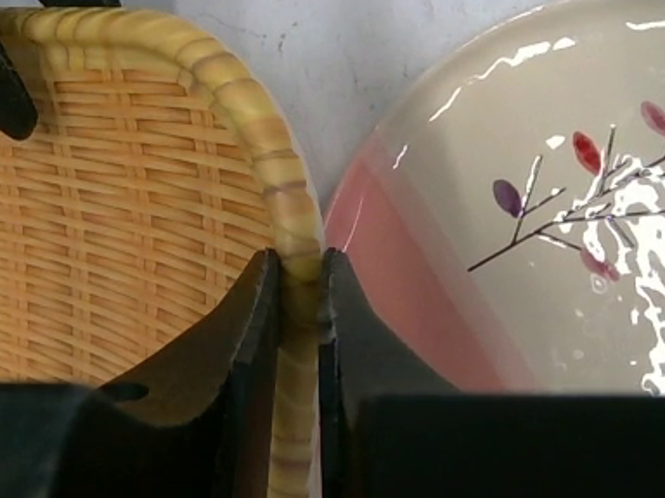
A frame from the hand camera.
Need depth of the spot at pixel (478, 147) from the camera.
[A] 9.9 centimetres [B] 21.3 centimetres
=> [B]
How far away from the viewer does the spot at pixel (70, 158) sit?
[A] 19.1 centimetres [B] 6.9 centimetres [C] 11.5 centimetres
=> [A]
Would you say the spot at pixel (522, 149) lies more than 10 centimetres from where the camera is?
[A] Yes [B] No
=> [A]
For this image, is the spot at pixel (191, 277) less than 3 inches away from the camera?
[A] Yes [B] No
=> [B]
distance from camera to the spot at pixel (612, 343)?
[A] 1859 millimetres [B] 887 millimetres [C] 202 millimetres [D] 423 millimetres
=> [C]
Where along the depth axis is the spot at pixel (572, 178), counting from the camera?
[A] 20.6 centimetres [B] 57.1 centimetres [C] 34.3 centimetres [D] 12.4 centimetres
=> [A]
